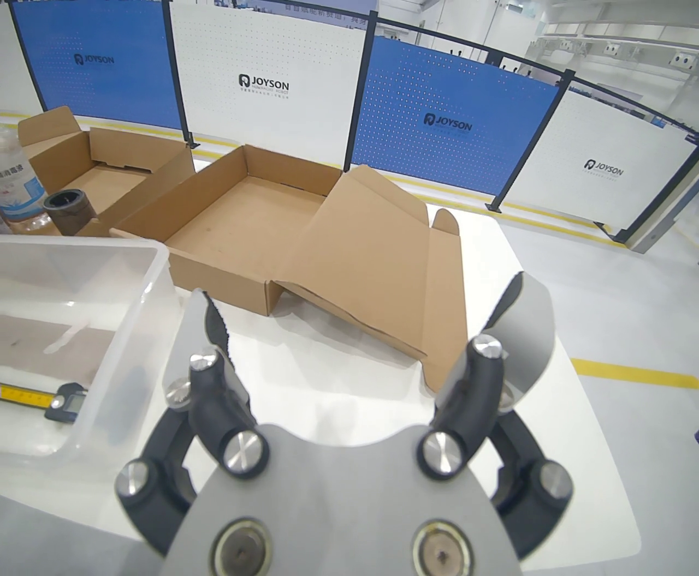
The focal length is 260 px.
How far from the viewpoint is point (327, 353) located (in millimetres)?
314

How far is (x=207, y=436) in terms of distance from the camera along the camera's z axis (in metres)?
0.07

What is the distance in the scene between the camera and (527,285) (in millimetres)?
92

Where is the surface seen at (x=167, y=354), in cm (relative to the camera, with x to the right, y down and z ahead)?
(-20.5, 8.8, 28.6)

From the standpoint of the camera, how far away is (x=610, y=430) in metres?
1.09

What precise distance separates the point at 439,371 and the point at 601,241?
312.1 cm

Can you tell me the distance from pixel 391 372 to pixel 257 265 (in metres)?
0.24

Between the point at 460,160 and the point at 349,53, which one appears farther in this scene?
the point at 460,160

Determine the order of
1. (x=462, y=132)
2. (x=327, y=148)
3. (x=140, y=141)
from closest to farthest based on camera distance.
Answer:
(x=140, y=141), (x=462, y=132), (x=327, y=148)

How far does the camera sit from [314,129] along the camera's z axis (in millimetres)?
2195

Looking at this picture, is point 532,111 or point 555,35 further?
point 555,35

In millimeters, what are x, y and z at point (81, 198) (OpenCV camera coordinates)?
(-357, -105, 322)

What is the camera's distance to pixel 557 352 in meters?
0.37

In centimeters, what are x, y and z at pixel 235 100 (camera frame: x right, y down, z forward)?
(-93.5, -145.2, 208.2)

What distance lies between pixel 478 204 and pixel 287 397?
103.86 inches

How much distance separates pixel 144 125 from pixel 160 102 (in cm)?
30.9

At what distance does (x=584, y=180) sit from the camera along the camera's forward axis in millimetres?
2203

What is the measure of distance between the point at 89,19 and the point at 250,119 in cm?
139.3

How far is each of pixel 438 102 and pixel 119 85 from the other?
2633 millimetres

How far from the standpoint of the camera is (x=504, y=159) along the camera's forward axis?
7.186 ft

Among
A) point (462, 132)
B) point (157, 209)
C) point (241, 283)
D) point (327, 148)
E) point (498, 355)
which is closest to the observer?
point (498, 355)

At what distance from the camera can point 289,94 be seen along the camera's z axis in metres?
2.02
